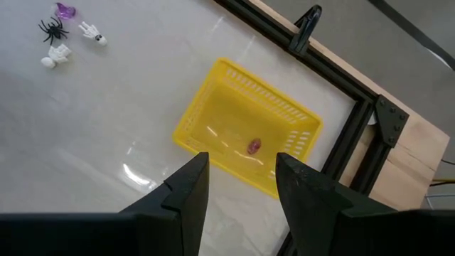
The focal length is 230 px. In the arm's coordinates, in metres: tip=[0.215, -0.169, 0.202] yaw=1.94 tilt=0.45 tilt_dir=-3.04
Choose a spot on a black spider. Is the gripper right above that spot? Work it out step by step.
Black spider: at (55, 31)
Going straight down, the gripper lands at: (215, 152)
Error right in the image ≈ -0.202 m
Error up in the image ≈ 0.150 m
Image right, in the arm's axes = (cos(yaw), sin(yaw)) = (cos(1.94), sin(1.94)) = (-0.361, 0.933)
Image up, in the arm's axes = (-sin(yaw), cos(yaw)) = (-0.933, -0.361)
Move = error right × image right + error up × image up = -0.202 × (-0.361, 0.933) + 0.150 × (-0.933, -0.361) = (-0.067, -0.243) m
Target = tip + move = (0.215, -0.169) + (-0.067, -0.243) = (0.148, -0.412) m
Distance to move = √((-0.067)² + (-0.243)²) = 0.252 m
Lined up (within 0.02 m)? 0.252 ≥ 0.02, so no
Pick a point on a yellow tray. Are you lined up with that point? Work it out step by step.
Yellow tray: at (239, 112)
Going straight down, the gripper lands at: (215, 152)
Error right in the image ≈ 0.034 m
Error up in the image ≈ 0.054 m
Image right, in the arm's axes = (cos(yaw), sin(yaw)) = (cos(1.94), sin(1.94)) = (-0.361, 0.933)
Image up, in the arm's axes = (-sin(yaw), cos(yaw)) = (-0.933, -0.361)
Move = error right × image right + error up × image up = 0.034 × (-0.361, 0.933) + 0.054 × (-0.933, -0.361) = (-0.063, 0.012) m
Target = tip + move = (0.215, -0.169) + (-0.063, 0.012) = (0.152, -0.157) m
Distance to move = √((-0.063)² + 0.012²) = 0.064 m
Lined up (within 0.02 m)? 0.064 ≥ 0.02, so no
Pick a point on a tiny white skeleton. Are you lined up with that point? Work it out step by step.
Tiny white skeleton: at (92, 34)
Going straight down, the gripper lands at: (215, 152)
Error right in the image ≈ -0.156 m
Error up in the image ≈ 0.146 m
Image right, in the arm's axes = (cos(yaw), sin(yaw)) = (cos(1.94), sin(1.94)) = (-0.361, 0.933)
Image up, in the arm's axes = (-sin(yaw), cos(yaw)) = (-0.933, -0.361)
Move = error right × image right + error up × image up = -0.156 × (-0.361, 0.933) + 0.146 × (-0.933, -0.361) = (-0.080, -0.198) m
Target = tip + move = (0.215, -0.169) + (-0.080, -0.198) = (0.135, -0.367) m
Distance to move = √((-0.080)² + (-0.198)²) = 0.214 m
Lined up (within 0.02 m)? 0.214 ≥ 0.02, so no
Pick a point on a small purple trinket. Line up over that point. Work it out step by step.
Small purple trinket: at (65, 13)
Going straight down, the gripper lands at: (215, 152)
Error right in the image ≈ -0.191 m
Error up in the image ≈ 0.175 m
Image right, in the arm's axes = (cos(yaw), sin(yaw)) = (cos(1.94), sin(1.94)) = (-0.361, 0.933)
Image up, in the arm's axes = (-sin(yaw), cos(yaw)) = (-0.933, -0.361)
Move = error right × image right + error up × image up = -0.191 × (-0.361, 0.933) + 0.175 × (-0.933, -0.361) = (-0.094, -0.241) m
Target = tip + move = (0.215, -0.169) + (-0.094, -0.241) = (0.121, -0.410) m
Distance to move = √((-0.094)² + (-0.241)²) = 0.259 m
Lined up to begin with (within 0.02 m)? 0.259 ≥ 0.02, so no
